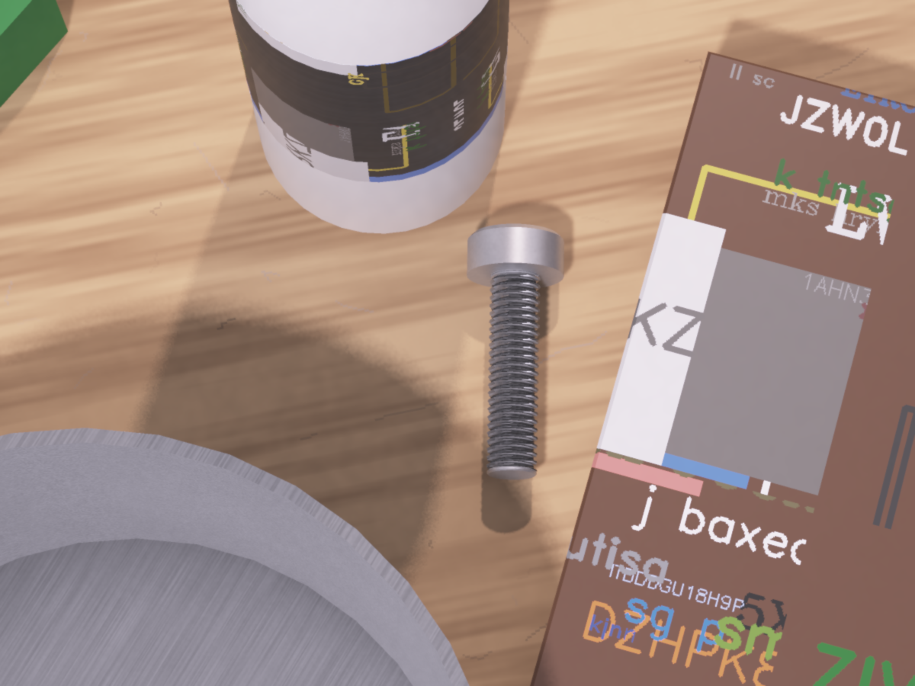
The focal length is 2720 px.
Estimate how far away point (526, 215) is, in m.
0.655
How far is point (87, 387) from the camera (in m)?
0.645
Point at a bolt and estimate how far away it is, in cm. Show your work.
Position in the image: (514, 334)
Edges: (515, 223), (515, 479)
Size in the image = 479 − 223 = 256 px
True size ≈ 5.9 cm
Distance from the camera = focal length × true size ÷ size in the image = 2720 × 5.9 ÷ 256 = 62.7 cm
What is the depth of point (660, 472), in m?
0.600
